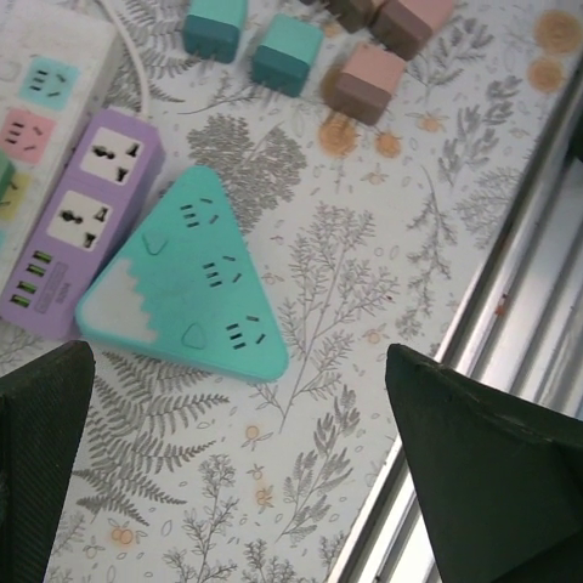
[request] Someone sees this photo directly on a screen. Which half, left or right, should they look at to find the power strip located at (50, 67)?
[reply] Left.
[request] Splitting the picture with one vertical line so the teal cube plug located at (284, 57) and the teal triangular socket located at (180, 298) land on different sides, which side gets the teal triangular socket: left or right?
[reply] Left.
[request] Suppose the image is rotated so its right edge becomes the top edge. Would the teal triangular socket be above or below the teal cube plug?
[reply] Below.
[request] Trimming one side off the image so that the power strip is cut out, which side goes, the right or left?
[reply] Left.
